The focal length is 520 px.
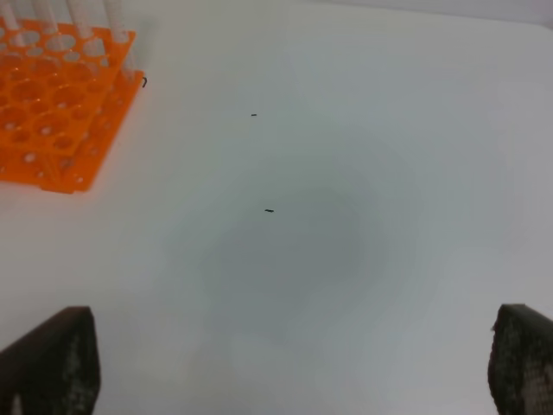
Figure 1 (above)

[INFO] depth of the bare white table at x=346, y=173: 49.1 centimeters.
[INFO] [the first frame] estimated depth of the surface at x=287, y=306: 40.3 centimeters.
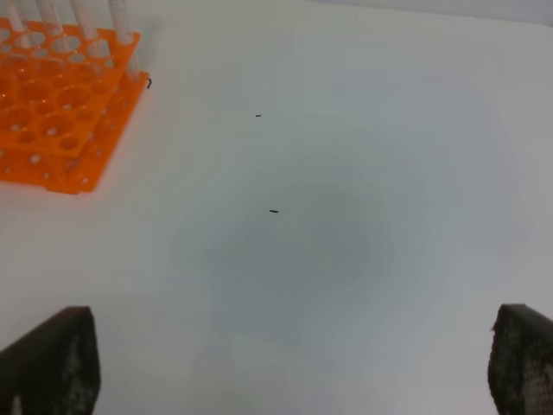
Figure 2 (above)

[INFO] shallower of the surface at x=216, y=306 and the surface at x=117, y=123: The surface at x=216, y=306.
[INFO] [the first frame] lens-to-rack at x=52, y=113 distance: 46.1 centimeters.
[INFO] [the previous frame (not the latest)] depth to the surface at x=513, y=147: 51.6 centimeters.
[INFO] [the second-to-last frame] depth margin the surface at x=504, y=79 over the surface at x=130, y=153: 8.1 centimeters.
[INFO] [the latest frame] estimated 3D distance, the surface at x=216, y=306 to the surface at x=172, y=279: 4.3 centimeters.
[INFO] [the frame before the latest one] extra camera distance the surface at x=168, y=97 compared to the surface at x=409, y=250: 11.4 centimeters.
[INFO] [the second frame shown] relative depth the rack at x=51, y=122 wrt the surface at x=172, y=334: 7.7 centimeters.
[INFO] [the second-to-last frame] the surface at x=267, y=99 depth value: 55.3 centimeters.
